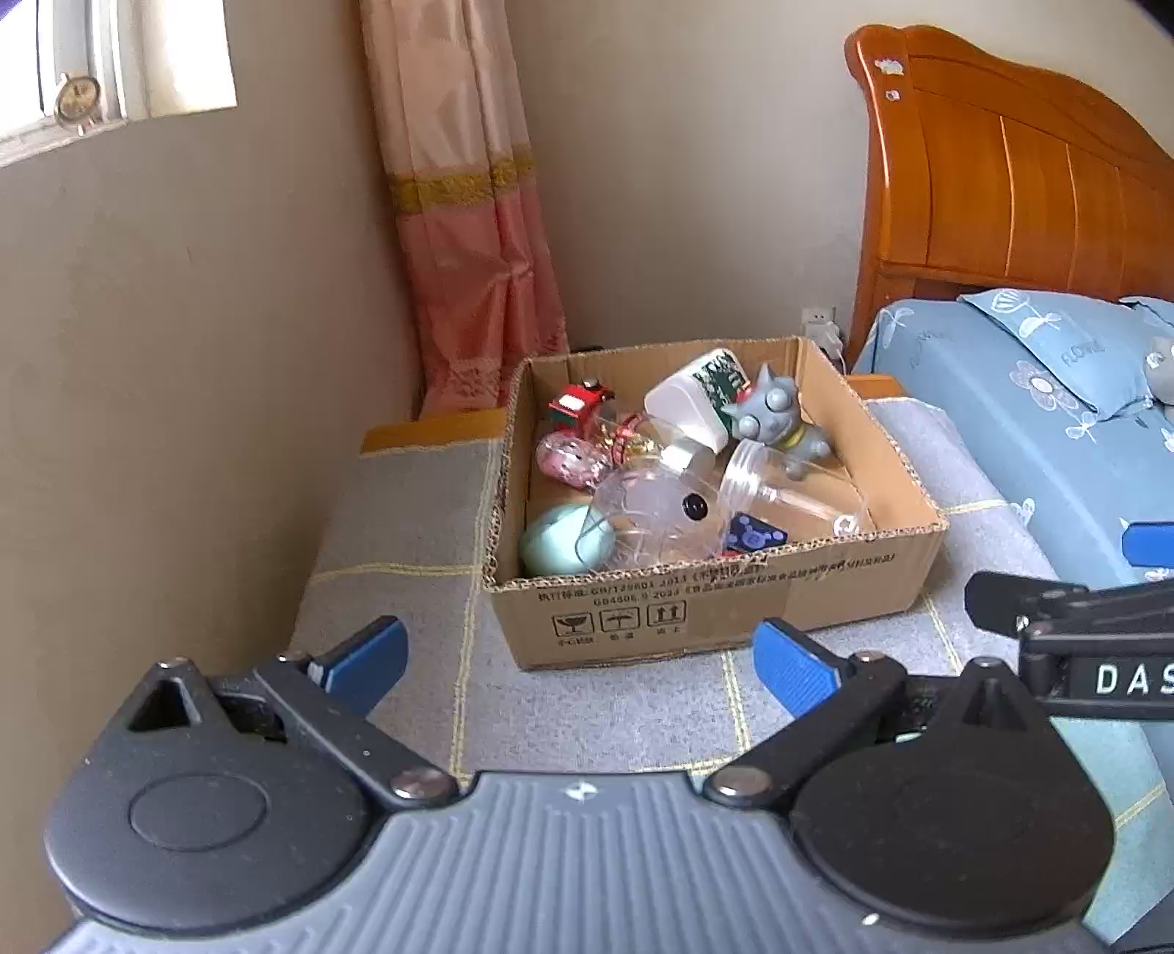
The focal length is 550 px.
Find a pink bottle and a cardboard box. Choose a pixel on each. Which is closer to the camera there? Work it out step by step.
Pink bottle: at (569, 459), depth ≈ 38.5 cm
Cardboard box: at (720, 599), depth ≈ 26.8 cm
Depths: 26.8 < 38.5
Closer to the camera: cardboard box
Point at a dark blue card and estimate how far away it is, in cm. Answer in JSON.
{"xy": [753, 533], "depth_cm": 31.2}
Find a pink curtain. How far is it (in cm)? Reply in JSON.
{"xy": [470, 243], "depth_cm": 74.7}
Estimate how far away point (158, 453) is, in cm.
28.4
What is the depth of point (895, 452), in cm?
30.1
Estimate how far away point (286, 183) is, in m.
0.443
